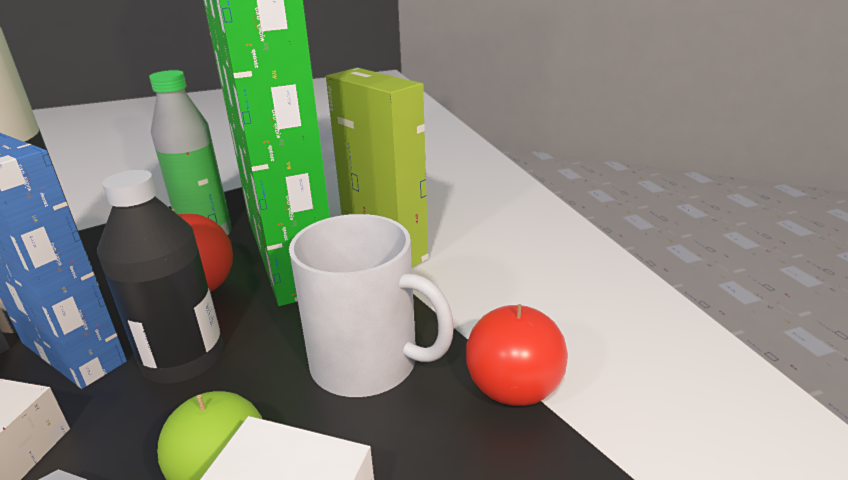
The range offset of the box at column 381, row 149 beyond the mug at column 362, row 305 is 12.5 centimeters.
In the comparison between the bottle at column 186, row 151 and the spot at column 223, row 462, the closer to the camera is the spot at column 223, row 462.
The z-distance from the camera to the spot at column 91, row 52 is 105.2 centimeters.
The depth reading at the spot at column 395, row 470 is 35.5 centimeters.
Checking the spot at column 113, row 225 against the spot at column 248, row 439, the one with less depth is the spot at column 248, row 439.
